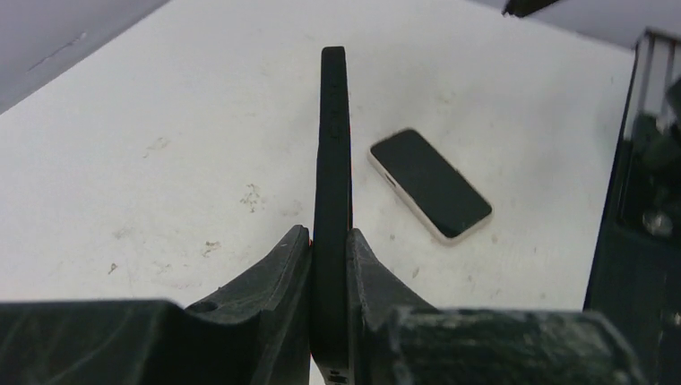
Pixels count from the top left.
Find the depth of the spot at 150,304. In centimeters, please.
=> 3.5 centimeters.
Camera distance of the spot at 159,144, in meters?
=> 0.469 meters.
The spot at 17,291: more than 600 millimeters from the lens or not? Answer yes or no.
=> No.
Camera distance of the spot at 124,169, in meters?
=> 0.448 meters.
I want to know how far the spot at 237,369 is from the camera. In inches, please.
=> 2.2 inches.
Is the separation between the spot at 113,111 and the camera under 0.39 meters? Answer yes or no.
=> No.
